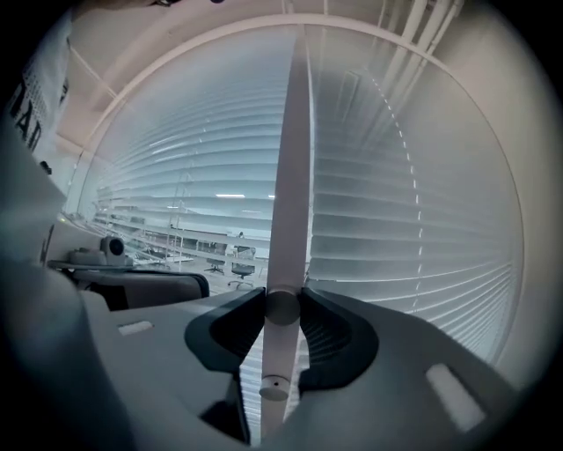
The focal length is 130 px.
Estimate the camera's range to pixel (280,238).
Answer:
0.094 metres.
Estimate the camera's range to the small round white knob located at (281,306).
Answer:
0.083 metres.
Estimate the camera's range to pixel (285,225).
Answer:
0.094 metres.
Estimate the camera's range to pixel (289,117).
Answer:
0.101 metres.
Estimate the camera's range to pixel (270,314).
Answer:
0.084 metres.
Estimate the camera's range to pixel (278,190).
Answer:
0.097 metres.
